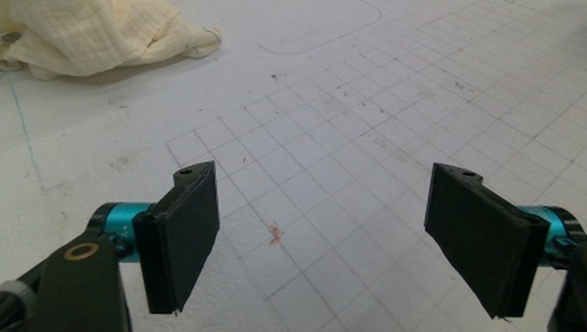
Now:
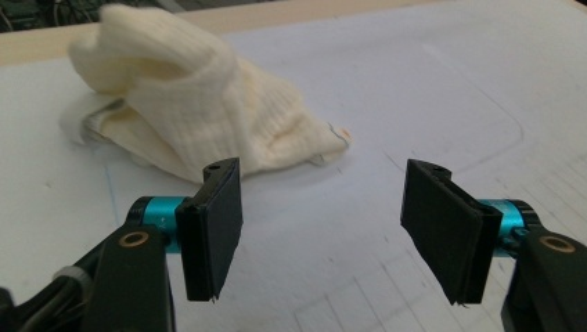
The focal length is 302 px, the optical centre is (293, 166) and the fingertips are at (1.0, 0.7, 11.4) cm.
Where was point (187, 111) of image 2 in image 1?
[54, 6]
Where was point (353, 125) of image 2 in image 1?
[222, 22]
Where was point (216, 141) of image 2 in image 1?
[89, 33]
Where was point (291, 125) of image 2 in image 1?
[165, 27]
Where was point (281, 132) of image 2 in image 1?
[158, 35]
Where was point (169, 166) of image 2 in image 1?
[60, 67]
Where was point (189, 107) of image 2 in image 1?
[55, 3]
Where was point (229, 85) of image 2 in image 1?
out of view
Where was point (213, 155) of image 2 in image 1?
[90, 45]
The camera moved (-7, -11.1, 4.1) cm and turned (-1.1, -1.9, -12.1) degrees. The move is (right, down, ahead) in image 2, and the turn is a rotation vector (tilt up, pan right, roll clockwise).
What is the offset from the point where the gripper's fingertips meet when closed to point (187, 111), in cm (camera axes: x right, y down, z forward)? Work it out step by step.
Same point in image 1: (54, 6)
Lens distortion: small
Corrected for the turn = (54, 6) rotated by (1.1, 1.9, 12.1) degrees = (106, -43)
Parallax in y = -43 - 111 = -154 px
Pixels from centre = -43 - 166 = -209 px
Depth = (focal length · move down - pixels from centre · move ahead) / parallax = (302 · (-11.1) - (-209) · 4.1) / (-154) = (-3352.2 - (-856.9)) / (-154) = -2495.3 / (-154) = 16.2 cm
Right of the camera = (x - centre x) · depth / focal length = (187 - 293) · 16.2 / 302 = -5.7 cm
Down from the camera = (y - centre y) · depth / focal length = (111 - 166) · 16.2 / 302 = -3.0 cm
From the fingertips = (right, down, depth) - fingertips = (-5.7, -3.0, 16.2) - (1.0, 0.7, 11.4) = (-6.7, -3.7, 4.8) cm
Between the fingers? no
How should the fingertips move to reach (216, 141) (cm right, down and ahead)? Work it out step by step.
Same point in image 1: (89, 33)
Lens distortion: small
Corrected for the turn = (89, 33) rotated by (1.1, 1.9, 12.1) degrees = (134, -10)
Parallax in y = -10 - 141 = -151 px
Pixels from centre = -10 - 166 = -176 px
Depth = (focal length · move down - pixels from centre · move ahead) / parallax = (302 · (-11.1) - (-176) · 4.1) / (-151) = (-3352.2 - (-721.6)) / (-151) = -2630.6 / (-151) = 17.4 cm
Right of the camera = (x - centre x) · depth / focal length = (216 - 293) · 17.4 / 302 = -4.4 cm
Down from the camera = (y - centre y) · depth / focal length = (141 - 166) · 17.4 / 302 = -1.4 cm
From the fingertips = (right, down, depth) - fingertips = (-4.4, -1.4, 17.4) - (1.0, 0.7, 11.4) = (-5.4, -2.1, 6.0) cm
Between the fingers? no
